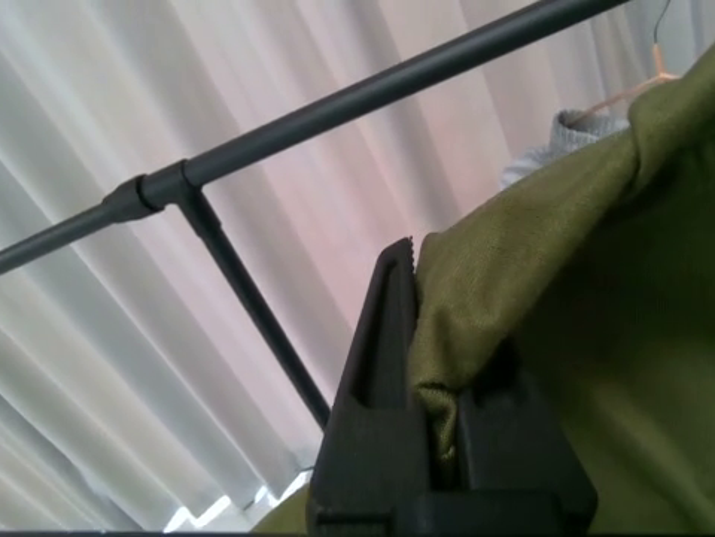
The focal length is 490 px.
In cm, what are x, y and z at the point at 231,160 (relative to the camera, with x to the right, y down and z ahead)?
(-10.3, -8.9, 40.4)

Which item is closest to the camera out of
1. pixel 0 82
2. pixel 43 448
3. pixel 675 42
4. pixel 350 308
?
pixel 675 42

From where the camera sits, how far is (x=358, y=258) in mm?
1207

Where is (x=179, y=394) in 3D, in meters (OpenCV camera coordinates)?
(-0.519, 0.370, 1.431)

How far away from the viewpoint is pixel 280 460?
5.210 feet

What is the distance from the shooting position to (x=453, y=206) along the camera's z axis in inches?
42.86

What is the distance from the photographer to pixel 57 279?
1239mm

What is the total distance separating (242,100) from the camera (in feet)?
3.201

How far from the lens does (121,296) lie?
4.132 feet

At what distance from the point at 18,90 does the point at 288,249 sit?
2.082ft

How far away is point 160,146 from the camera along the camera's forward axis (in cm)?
103.5

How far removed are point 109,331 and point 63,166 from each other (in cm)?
46.1

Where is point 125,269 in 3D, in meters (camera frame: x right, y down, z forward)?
(-0.584, 0.002, 1.242)

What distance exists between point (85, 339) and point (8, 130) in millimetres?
562

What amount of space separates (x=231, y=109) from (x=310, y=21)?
238mm

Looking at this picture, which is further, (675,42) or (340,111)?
(675,42)

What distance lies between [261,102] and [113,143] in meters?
0.336

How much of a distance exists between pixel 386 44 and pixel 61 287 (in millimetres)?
996

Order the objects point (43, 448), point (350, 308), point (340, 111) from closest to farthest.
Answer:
1. point (340, 111)
2. point (350, 308)
3. point (43, 448)

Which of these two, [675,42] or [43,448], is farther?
[43,448]

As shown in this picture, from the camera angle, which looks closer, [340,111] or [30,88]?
[340,111]

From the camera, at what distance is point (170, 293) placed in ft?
4.307

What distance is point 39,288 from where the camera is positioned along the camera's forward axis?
1.255 meters
